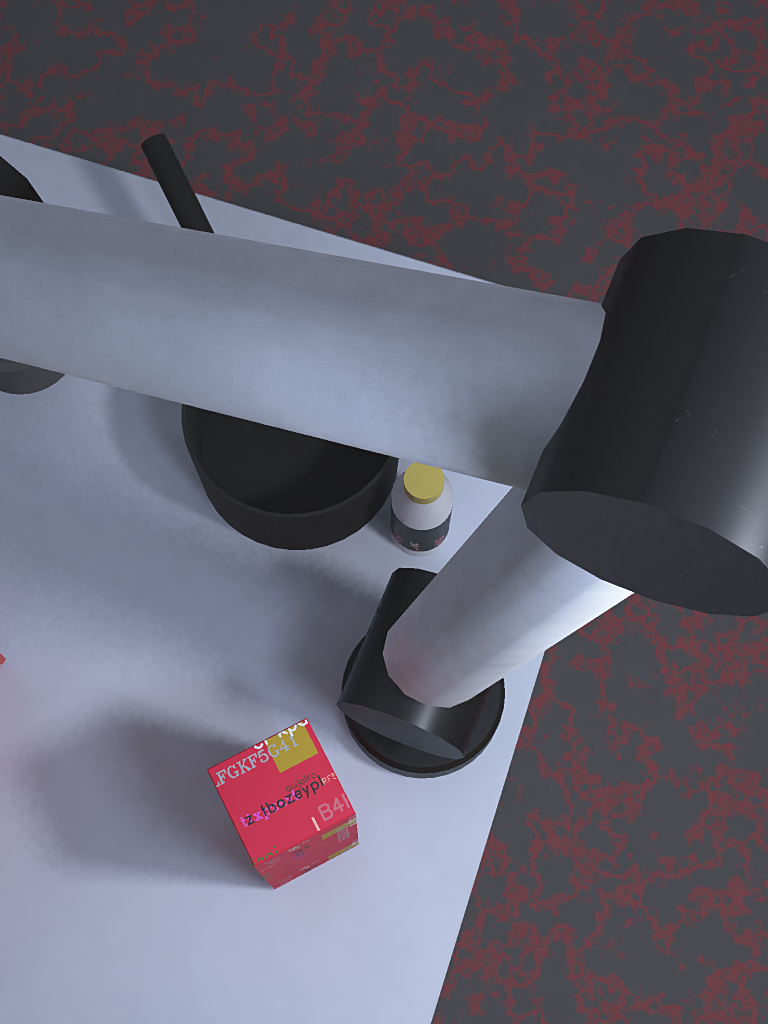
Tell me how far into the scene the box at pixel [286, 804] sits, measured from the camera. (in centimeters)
97
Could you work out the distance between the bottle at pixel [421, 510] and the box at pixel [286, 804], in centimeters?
27
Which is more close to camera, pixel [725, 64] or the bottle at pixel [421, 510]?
bottle at pixel [421, 510]
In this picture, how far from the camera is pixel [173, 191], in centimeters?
121
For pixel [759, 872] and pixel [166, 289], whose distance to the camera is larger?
pixel [759, 872]
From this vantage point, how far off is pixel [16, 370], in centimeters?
123
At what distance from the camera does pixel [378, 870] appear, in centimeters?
116
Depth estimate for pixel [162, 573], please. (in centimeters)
123
